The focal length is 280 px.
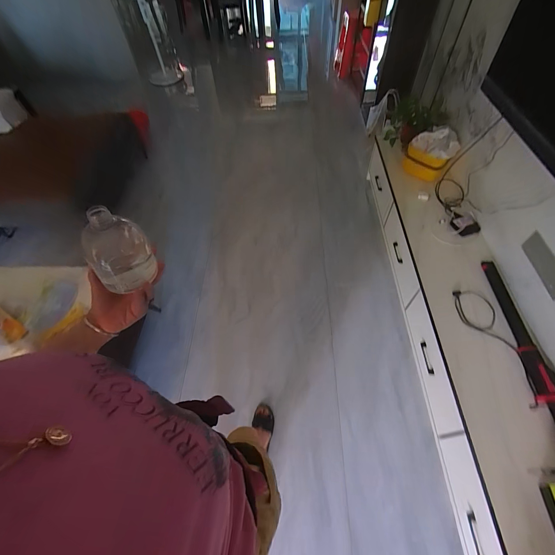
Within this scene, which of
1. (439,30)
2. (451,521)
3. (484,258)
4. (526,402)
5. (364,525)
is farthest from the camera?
(439,30)

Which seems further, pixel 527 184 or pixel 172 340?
pixel 172 340

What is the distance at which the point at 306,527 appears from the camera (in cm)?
108.7

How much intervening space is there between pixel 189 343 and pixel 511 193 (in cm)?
162.9

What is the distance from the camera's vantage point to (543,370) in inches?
40.35

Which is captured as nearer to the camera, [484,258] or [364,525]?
[364,525]

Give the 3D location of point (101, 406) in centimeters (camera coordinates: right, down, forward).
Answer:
(-14.2, 10.4, 22.9)

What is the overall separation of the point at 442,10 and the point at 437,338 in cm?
176.4

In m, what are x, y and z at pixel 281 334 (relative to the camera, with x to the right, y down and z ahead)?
(0.021, 0.299, 1.493)

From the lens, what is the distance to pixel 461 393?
1062 millimetres

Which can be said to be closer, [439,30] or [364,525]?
[364,525]

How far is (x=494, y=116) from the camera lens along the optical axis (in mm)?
1242

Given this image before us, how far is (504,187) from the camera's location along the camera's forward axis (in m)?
1.272

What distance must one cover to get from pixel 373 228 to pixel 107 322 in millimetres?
1668

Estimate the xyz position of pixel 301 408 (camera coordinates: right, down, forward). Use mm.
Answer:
(110, 601, 1311)

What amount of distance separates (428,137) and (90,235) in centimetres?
167.1

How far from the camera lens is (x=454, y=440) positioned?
1011 mm

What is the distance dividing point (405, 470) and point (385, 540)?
0.840ft

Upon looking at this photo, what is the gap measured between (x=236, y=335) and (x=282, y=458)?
1.954 feet

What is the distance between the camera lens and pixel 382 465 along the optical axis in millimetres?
1227

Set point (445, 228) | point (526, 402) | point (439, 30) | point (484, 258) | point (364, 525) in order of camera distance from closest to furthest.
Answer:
point (526, 402)
point (364, 525)
point (484, 258)
point (445, 228)
point (439, 30)

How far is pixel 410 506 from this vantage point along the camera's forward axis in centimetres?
111.8

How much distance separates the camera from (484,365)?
106.3 cm
